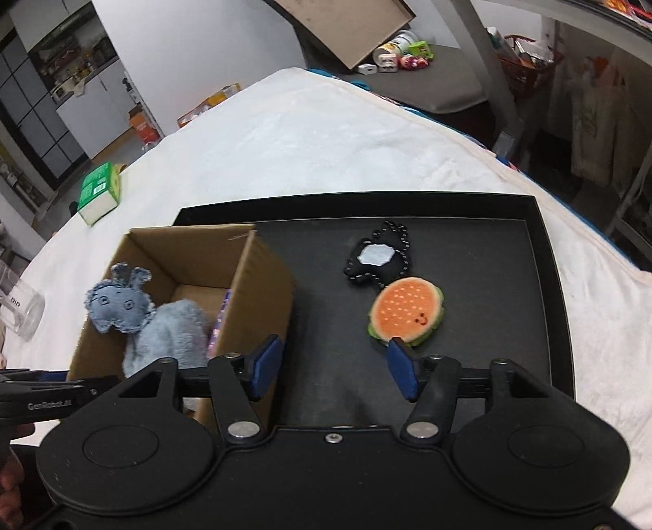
Q: Which is farther from the spot the photo was taken from, the point at <269, 350> or the black tray at pixel <542, 261>?
A: The black tray at pixel <542, 261>.
